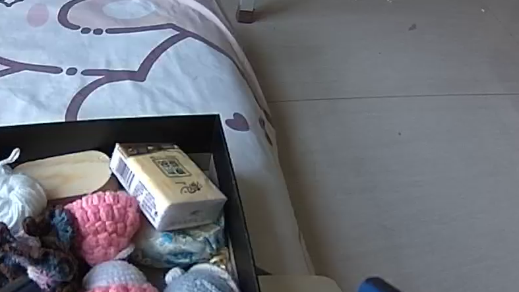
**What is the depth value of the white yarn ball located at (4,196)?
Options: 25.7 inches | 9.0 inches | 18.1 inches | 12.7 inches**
12.7 inches

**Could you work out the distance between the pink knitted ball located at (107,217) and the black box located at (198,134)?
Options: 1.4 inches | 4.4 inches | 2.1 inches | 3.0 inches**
4.4 inches

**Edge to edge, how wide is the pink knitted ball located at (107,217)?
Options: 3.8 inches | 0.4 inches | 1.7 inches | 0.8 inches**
1.7 inches

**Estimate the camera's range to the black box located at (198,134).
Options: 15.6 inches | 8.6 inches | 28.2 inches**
15.6 inches

